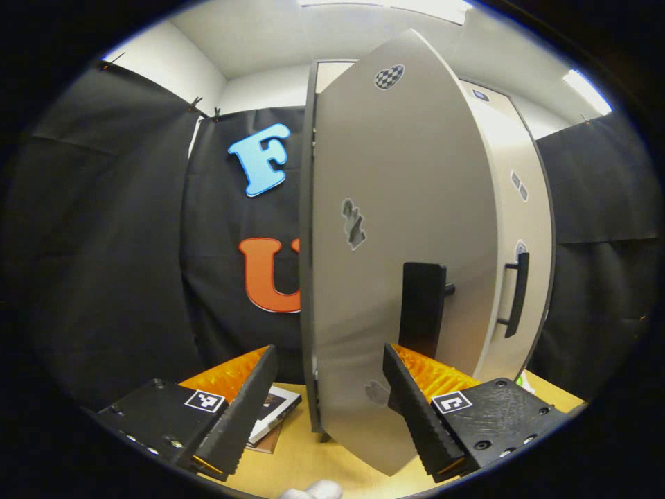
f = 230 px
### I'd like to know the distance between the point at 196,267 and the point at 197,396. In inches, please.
Approximately 33.3 inches.

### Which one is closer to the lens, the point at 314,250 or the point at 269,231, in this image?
The point at 314,250.

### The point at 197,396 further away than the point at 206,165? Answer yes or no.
No.

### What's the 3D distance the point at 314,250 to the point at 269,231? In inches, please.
Approximately 21.1 inches.

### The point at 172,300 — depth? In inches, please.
Approximately 25.2 inches.

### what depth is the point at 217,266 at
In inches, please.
Approximately 30.3 inches.

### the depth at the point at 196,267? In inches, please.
Approximately 29.8 inches.

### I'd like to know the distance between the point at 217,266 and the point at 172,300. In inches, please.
Approximately 9.4 inches.

